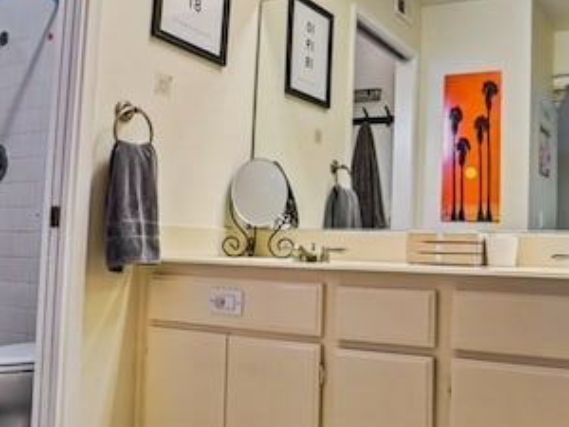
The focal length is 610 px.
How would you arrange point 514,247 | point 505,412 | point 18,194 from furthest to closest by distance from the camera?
point 18,194 > point 514,247 > point 505,412

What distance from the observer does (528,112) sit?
6.82 feet

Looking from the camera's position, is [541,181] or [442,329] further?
[541,181]

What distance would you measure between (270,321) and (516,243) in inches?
33.2

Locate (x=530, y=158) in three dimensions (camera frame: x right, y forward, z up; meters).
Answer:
(0.88, 2.05, 0.20)

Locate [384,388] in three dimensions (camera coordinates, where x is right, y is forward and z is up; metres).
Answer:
(0.28, 1.65, -0.48)

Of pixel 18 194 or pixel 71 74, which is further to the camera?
pixel 18 194

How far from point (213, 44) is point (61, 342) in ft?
3.96

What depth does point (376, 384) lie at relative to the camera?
1661 mm

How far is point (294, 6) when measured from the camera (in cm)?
263

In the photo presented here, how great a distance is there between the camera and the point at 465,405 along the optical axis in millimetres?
1515

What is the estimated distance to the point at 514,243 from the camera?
6.31ft

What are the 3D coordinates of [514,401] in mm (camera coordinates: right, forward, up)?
(573, 1444, -468)

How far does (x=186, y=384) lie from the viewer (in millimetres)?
2032

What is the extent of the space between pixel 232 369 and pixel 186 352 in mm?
192

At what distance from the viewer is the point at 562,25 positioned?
2.02 metres

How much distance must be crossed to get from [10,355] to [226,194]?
0.95 metres

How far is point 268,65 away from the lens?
268 centimetres

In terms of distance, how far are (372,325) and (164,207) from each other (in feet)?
3.06

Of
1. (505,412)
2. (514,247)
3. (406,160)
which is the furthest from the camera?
(406,160)

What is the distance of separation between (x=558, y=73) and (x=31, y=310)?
2.50 metres

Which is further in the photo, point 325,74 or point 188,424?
point 325,74

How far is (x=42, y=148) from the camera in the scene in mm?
3079
